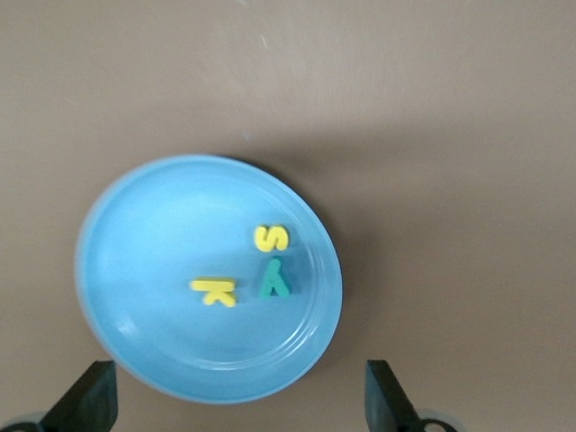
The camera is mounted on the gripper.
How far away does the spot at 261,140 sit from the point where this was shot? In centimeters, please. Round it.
Roughly 30 cm
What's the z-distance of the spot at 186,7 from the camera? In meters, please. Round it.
Roughly 0.28 m
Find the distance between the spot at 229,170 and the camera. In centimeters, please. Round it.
Roughly 29 cm
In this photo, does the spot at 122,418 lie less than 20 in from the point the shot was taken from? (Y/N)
Y
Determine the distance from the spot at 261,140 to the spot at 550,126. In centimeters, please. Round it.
Roughly 20 cm
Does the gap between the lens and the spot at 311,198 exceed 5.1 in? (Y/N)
Y
